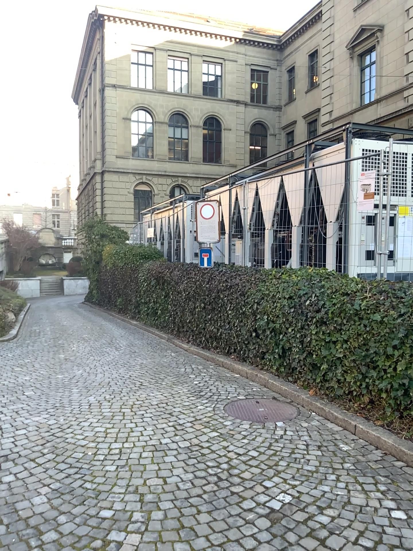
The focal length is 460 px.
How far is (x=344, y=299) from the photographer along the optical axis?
4551 millimetres

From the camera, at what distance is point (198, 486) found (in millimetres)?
3064

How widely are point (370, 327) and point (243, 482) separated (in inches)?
73.9

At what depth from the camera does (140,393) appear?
194 inches

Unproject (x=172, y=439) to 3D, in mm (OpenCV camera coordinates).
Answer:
(-277, 1400, 3809)

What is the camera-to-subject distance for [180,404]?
4633mm

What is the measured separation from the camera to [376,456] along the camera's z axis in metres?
3.43

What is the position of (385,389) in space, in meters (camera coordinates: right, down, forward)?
(1.53, 1.02, 3.92)

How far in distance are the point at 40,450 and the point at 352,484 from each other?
91.3 inches

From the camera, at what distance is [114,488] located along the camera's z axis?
3035 mm

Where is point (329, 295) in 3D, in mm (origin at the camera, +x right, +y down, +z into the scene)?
(1280, 263, 4781)

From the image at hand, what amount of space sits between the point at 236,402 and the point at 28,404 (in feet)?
6.78

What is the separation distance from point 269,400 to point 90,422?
1.81m

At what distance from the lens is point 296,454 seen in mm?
3500

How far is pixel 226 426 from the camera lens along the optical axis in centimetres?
407

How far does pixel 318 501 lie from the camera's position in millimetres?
2865
